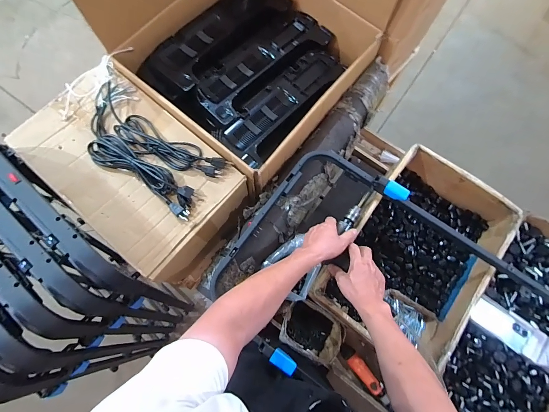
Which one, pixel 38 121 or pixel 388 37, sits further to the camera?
pixel 388 37

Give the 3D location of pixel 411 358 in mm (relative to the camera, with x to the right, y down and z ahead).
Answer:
(234, 261, 485)

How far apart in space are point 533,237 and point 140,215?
3.648 feet

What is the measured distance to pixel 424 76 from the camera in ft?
6.161

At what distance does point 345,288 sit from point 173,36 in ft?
2.818

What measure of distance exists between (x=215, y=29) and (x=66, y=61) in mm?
1345

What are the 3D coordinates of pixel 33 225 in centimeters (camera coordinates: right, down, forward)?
(-45.9, 3.7, 54.0)

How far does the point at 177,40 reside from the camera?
0.846 m

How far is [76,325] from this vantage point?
1.978 ft

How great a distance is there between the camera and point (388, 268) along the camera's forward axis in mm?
863

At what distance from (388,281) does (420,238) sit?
0.556ft

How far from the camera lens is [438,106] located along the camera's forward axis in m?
1.763

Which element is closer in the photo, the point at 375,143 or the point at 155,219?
the point at 155,219

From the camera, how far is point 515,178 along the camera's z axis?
1.509 metres

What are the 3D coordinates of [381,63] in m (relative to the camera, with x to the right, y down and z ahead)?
(0.332, -0.440, 0.879)

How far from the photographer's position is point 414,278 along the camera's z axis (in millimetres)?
841

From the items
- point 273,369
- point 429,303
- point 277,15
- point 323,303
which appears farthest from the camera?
point 277,15

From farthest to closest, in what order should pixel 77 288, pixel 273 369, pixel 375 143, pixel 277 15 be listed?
pixel 375 143, pixel 277 15, pixel 273 369, pixel 77 288

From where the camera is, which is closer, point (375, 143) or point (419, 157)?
point (419, 157)

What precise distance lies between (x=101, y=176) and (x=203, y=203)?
273mm

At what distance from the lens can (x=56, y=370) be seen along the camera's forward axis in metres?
0.623

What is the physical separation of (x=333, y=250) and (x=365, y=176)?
221 millimetres

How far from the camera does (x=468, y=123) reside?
1765 mm
